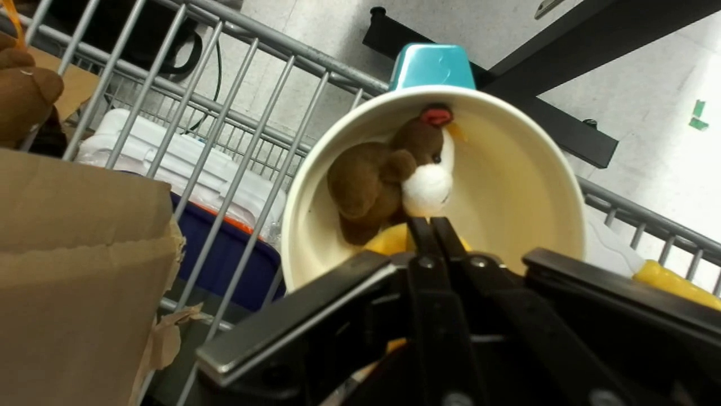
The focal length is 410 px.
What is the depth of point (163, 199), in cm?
19.7
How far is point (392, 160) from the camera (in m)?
0.177
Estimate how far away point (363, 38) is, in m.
0.939
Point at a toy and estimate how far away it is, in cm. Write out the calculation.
Position in the image: (389, 178)
Edges: (334, 201), (454, 150)
Span in the image = √((454 - 334)² + (201 - 150)²) = 130 px
Physical span ≈ 6.0 cm
Depth = focal length × physical span / span in the image = 410 × 6.0 / 130 = 18.9 cm
